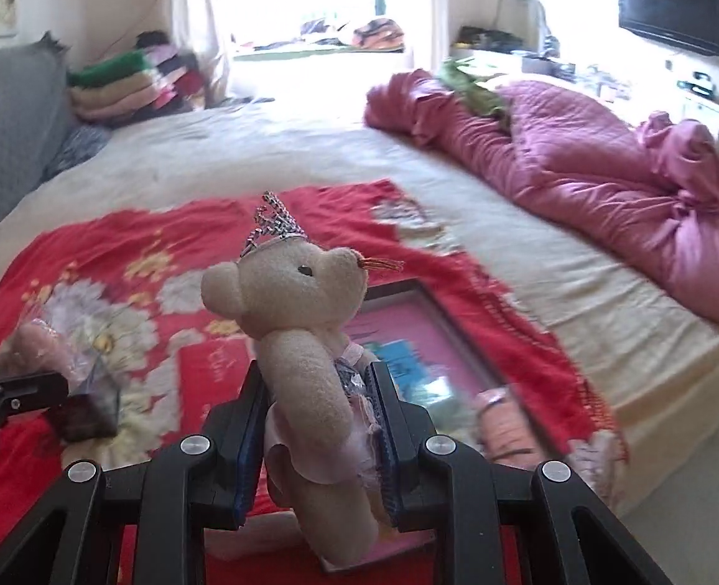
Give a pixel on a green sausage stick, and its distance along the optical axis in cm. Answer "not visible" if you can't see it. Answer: not visible
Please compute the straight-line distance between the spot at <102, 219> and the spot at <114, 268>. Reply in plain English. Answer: Around 18.2 centimeters.
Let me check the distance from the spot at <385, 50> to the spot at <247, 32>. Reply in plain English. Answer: approx 127.0 centimeters
